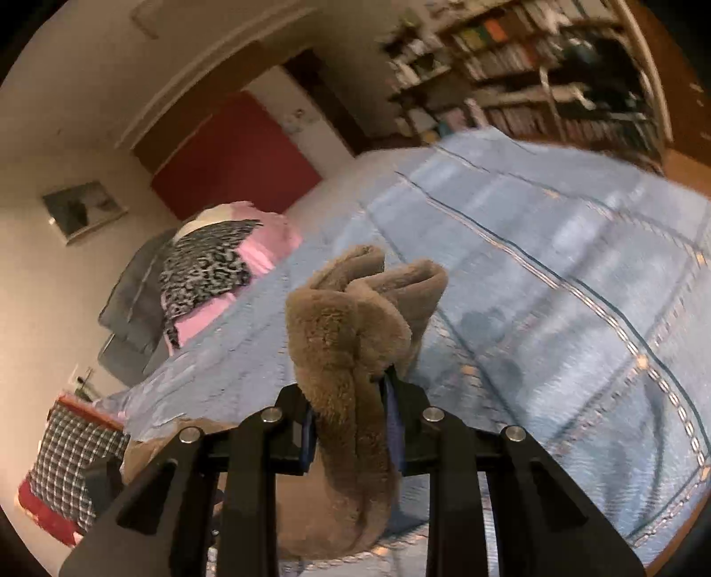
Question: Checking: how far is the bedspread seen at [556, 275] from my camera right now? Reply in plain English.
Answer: From the viewpoint of this photo, the bedspread seen at [556, 275] is 23.1 cm away.

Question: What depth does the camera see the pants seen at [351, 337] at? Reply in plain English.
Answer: The camera sees the pants seen at [351, 337] at a depth of 9.8 cm.

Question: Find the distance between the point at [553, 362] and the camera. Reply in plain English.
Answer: Looking through the camera, the point at [553, 362] is about 17.7 cm away.

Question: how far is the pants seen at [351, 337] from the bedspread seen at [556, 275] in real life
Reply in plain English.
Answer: From the bedspread seen at [556, 275] to the pants seen at [351, 337] it is 25.8 cm.

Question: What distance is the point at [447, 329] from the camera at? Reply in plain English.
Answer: Measured from the camera, the point at [447, 329] is 29.2 cm away.

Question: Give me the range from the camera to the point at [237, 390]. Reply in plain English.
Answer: The z-distance from the camera to the point at [237, 390] is 49.1 cm.

